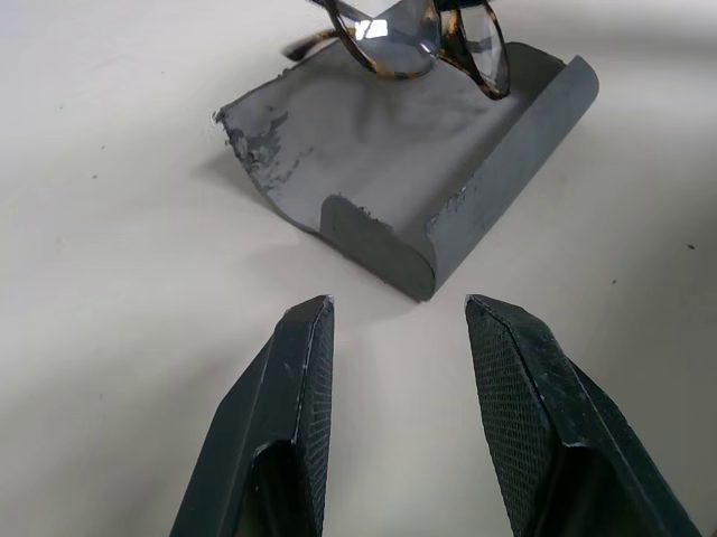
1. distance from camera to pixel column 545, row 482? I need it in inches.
2.5 inches.
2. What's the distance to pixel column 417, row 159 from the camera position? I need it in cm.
21.4 centimetres.
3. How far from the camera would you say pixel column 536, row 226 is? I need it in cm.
18.9 centimetres.
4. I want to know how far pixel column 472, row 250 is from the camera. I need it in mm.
168 millimetres.
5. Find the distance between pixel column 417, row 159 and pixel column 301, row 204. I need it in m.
0.062 metres.
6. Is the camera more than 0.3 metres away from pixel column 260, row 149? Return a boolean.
False
